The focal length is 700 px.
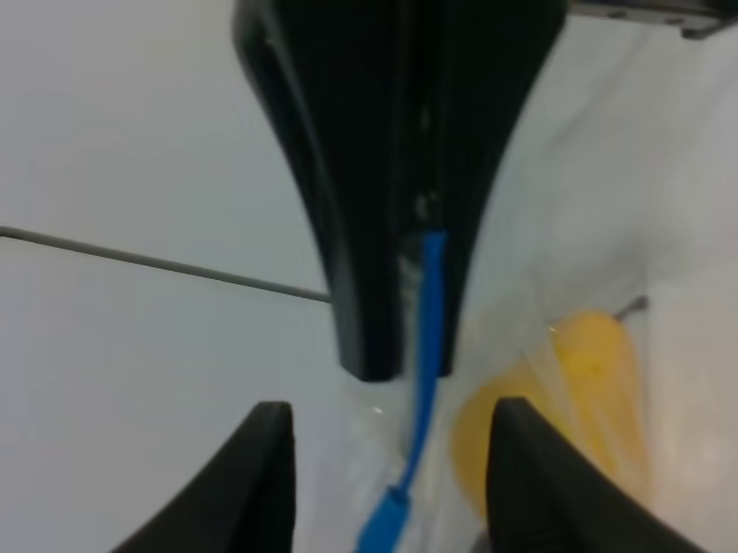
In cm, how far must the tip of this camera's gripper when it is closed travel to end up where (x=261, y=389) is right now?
34.4

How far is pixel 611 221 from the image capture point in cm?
30.1

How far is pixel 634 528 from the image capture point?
8.1cm

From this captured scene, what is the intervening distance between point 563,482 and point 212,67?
42.5 centimetres

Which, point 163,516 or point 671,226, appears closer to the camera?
point 163,516

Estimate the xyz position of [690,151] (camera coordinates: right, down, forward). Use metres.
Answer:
(0.123, -0.051, 0.276)

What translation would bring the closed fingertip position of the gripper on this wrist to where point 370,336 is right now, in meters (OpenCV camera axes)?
(-0.004, -0.020, 0.005)

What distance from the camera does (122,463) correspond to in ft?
1.392

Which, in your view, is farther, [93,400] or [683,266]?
[93,400]

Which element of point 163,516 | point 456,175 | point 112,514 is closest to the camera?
point 163,516

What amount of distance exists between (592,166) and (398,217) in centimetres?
21.4

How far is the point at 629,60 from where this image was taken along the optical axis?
0.295 m

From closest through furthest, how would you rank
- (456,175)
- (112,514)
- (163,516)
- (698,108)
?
1. (163,516)
2. (456,175)
3. (698,108)
4. (112,514)

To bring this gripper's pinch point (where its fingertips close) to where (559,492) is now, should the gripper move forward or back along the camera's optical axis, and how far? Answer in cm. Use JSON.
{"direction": "back", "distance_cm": 3.5}

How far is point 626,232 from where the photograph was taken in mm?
296

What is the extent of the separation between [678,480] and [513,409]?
188 mm

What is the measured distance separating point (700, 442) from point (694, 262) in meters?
0.069

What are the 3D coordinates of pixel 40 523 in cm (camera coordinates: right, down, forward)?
(-19.1, 13.9, 40.3)

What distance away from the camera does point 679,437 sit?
27.2cm

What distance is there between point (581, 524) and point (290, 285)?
39.4 centimetres

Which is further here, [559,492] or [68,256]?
[68,256]

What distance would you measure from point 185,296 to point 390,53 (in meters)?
0.364

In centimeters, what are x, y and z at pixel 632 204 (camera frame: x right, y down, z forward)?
(10.8, -3.2, 29.5)

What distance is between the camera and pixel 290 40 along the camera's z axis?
0.104 m

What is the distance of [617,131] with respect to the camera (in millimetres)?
300

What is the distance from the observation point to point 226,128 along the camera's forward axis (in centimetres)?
46.2

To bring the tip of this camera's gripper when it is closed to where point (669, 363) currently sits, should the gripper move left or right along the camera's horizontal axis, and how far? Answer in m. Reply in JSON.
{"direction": "right", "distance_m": 0.113}
